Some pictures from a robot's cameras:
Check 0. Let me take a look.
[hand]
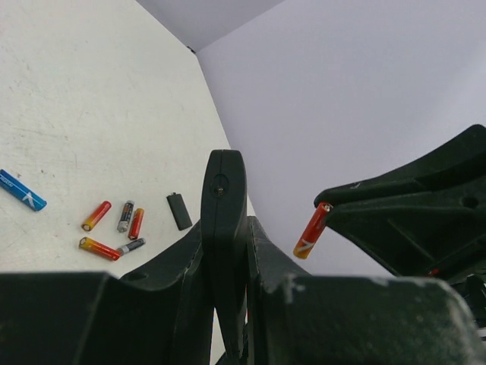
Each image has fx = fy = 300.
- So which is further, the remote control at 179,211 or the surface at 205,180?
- The remote control at 179,211.
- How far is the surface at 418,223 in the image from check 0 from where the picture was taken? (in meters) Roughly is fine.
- 0.18 m.
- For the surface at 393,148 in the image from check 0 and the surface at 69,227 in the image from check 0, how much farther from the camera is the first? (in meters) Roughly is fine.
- 0.47 m.
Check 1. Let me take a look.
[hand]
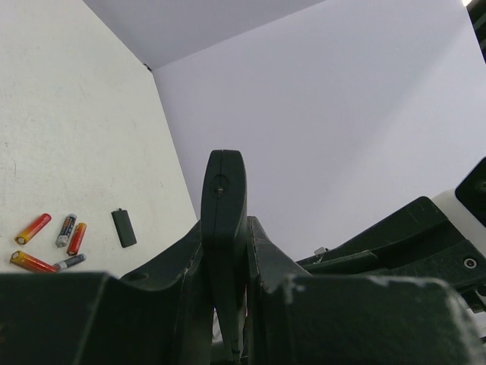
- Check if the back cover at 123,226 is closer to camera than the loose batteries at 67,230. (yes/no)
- No.
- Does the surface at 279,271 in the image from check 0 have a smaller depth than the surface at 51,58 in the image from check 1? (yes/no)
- Yes.
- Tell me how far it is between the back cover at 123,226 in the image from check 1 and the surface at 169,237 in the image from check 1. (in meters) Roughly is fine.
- 0.17 m.
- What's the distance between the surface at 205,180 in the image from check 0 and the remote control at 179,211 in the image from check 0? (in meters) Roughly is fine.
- 0.38 m.
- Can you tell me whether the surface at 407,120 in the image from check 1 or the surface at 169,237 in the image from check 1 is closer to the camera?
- The surface at 169,237 in the image from check 1.
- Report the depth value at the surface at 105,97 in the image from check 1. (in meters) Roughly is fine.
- 0.55 m.
